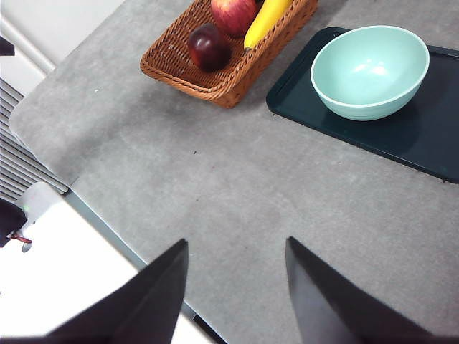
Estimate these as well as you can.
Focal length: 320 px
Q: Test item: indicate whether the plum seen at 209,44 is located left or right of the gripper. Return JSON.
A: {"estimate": "left"}
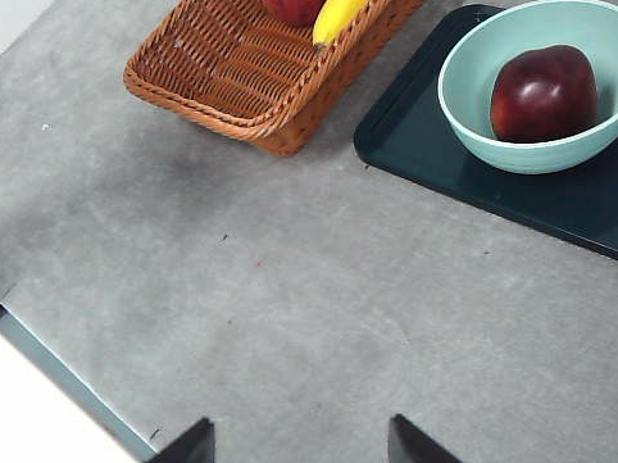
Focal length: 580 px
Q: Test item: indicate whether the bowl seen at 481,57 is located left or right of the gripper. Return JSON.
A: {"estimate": "right"}
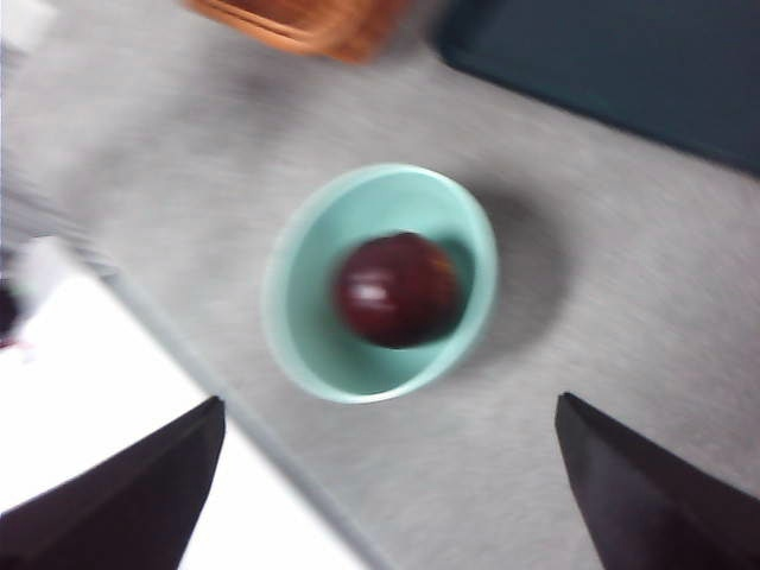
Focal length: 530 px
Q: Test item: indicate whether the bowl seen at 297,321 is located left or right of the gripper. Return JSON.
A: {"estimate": "left"}
